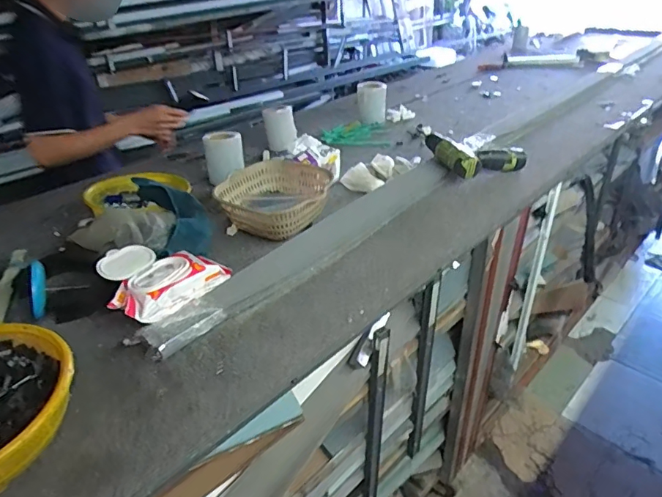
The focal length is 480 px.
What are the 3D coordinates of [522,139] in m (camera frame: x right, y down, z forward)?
(0.509, -0.289, 1.285)

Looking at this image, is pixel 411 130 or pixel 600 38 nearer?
pixel 411 130

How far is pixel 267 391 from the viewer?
592 mm

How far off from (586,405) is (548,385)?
14.4 centimetres

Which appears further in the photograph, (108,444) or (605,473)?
(605,473)

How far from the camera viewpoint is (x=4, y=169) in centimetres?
136.7

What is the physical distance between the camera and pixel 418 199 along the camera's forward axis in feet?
3.319

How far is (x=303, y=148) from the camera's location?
1057mm

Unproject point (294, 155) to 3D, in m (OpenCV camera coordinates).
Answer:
(-0.078, -0.198, 1.036)

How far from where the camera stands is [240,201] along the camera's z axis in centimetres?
96.9

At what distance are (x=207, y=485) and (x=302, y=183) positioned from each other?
59.2 centimetres

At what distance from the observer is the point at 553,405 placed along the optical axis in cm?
186.4

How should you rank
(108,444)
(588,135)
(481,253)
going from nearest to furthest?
(108,444) < (481,253) < (588,135)

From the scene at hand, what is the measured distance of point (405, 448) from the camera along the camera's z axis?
1129 mm

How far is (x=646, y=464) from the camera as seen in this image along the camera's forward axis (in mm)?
1614

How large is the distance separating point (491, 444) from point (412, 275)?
1.192 metres

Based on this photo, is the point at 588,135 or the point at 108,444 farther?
the point at 588,135

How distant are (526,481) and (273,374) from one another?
135.6 centimetres

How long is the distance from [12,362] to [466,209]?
0.785 m

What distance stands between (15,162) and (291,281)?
1054mm

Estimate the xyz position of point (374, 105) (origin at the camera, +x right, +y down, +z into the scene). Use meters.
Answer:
(0.134, -0.439, 1.483)

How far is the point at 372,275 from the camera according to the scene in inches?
31.45

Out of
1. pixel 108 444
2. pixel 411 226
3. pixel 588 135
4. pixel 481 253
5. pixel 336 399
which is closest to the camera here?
pixel 108 444
